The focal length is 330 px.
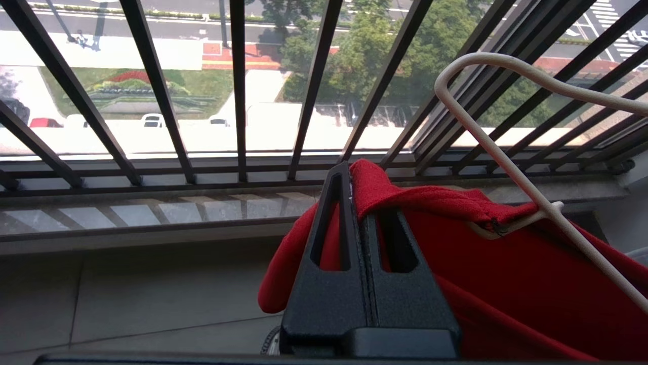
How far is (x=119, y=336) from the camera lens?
0.999 meters

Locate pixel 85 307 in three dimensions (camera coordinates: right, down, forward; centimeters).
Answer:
(-73.5, 36.8, 101.1)

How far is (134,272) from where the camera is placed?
1.077 meters

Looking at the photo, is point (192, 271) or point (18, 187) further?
point (192, 271)

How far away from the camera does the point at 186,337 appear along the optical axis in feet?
3.371

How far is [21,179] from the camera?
80.9cm

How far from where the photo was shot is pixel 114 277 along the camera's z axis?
1060mm

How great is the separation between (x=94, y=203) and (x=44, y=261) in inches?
14.79

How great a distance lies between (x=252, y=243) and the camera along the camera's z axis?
1.181m

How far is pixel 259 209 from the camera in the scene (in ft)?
3.122

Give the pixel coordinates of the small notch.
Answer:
(554, 207)

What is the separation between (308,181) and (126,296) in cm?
69.2

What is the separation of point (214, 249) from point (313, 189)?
430 millimetres

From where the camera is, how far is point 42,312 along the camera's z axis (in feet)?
3.231

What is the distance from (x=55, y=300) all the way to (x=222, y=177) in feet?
2.171

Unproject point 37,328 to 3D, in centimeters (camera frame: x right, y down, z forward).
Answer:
(-84.2, 41.2, 96.6)
